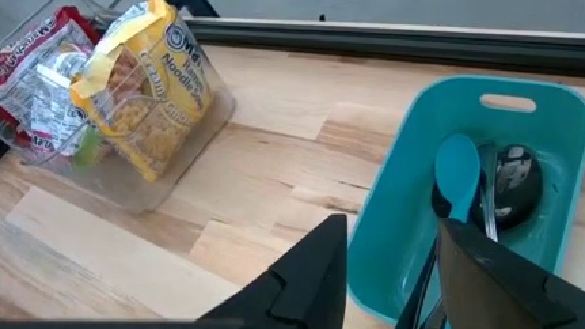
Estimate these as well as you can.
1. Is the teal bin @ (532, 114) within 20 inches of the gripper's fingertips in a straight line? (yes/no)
Yes
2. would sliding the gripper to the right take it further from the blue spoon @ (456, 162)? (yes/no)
No
